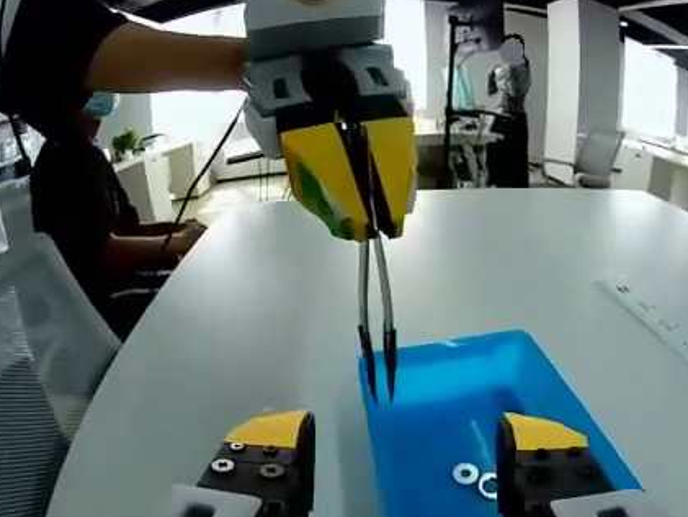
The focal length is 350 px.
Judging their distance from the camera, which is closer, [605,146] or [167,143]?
[605,146]

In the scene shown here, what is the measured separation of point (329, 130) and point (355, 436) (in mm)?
195

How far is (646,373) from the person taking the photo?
0.674ft

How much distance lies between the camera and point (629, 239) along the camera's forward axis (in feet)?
1.489

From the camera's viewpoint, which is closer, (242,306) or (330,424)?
(330,424)

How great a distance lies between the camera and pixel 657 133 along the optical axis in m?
3.237

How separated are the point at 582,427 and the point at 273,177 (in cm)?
447.7

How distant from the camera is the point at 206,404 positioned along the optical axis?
250mm

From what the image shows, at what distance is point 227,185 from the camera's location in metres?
4.306

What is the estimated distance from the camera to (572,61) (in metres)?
2.890

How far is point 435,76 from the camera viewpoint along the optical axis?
383.6 centimetres

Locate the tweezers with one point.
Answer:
(389,346)

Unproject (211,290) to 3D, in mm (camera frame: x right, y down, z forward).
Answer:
(-171, 40, 420)

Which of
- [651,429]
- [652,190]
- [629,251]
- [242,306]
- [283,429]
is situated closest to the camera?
[283,429]

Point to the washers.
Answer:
(474, 478)

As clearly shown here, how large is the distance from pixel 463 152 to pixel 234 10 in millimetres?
3797

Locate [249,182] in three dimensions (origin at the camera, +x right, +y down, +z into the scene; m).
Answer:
(-1.267, -0.982, 4.370)

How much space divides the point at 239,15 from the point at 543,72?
4.149 metres

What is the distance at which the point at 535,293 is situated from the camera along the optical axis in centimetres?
34.9
